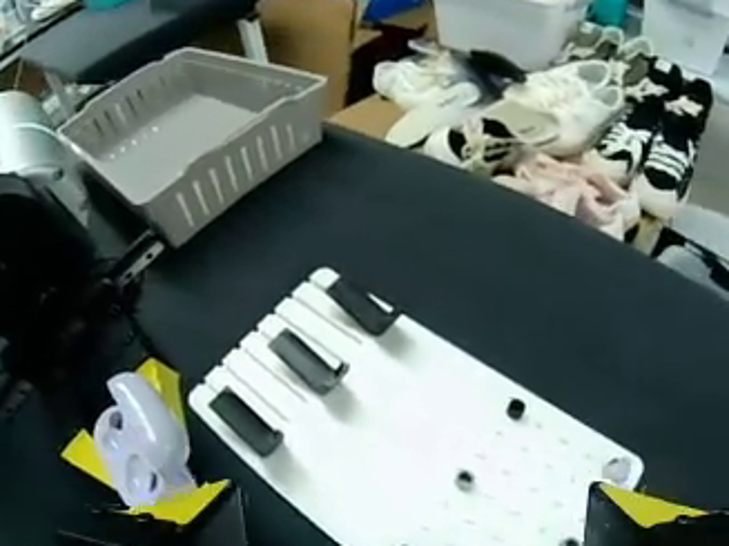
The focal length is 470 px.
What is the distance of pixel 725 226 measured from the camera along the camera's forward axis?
1312 millimetres

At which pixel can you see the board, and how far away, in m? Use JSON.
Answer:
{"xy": [429, 437], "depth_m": 0.293}

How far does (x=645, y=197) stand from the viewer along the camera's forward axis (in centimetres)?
70.9

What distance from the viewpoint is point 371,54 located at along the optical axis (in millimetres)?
1749

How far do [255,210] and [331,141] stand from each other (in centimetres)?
13.4

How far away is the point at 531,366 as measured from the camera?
0.324m

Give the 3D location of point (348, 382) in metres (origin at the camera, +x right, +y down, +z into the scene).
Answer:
(-0.012, 0.077, 0.327)

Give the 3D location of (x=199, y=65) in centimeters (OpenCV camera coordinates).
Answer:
(-25.7, -32.0, 64.4)

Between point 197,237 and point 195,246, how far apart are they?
13mm

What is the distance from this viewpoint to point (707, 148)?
1.680 metres

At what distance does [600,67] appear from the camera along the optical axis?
875mm

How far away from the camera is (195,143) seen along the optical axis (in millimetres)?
592

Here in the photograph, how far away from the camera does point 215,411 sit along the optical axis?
11.81 inches

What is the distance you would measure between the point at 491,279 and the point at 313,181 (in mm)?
223

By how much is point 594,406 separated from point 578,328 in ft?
0.221

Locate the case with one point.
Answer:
[143, 442]

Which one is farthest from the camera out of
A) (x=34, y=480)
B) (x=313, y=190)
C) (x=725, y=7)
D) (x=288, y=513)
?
(x=725, y=7)

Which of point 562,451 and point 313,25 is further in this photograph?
point 313,25

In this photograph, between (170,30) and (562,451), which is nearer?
(562,451)
